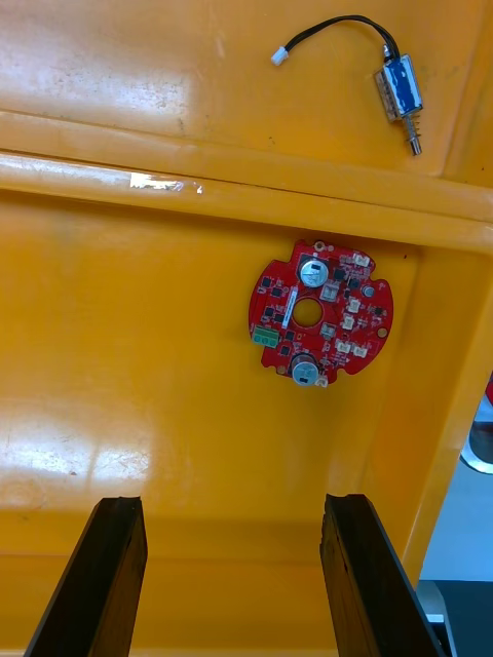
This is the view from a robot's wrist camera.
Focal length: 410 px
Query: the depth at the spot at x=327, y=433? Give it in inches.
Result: 11.7 inches
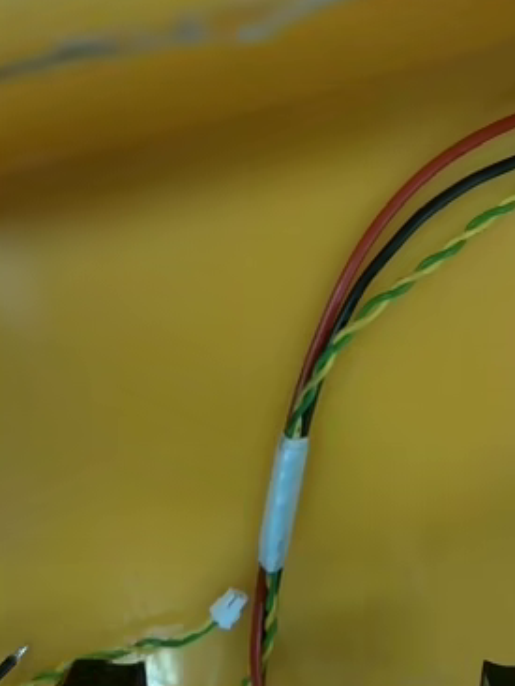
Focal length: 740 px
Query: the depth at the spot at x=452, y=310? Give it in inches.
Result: 4.4 inches
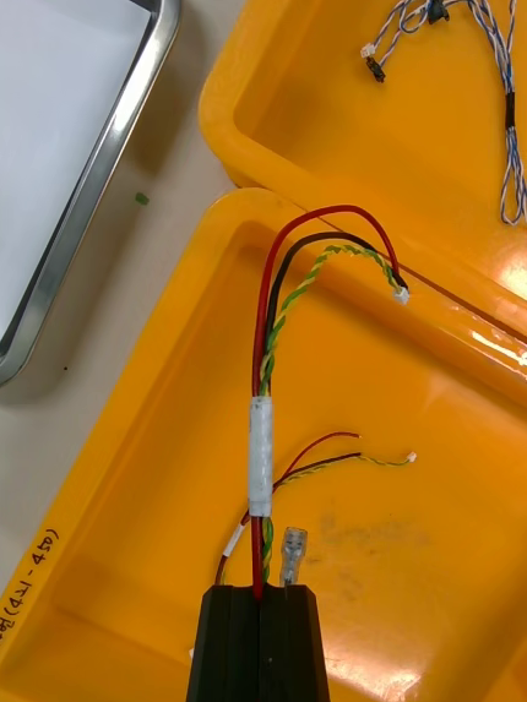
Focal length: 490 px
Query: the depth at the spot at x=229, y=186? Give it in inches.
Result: 11.1 inches
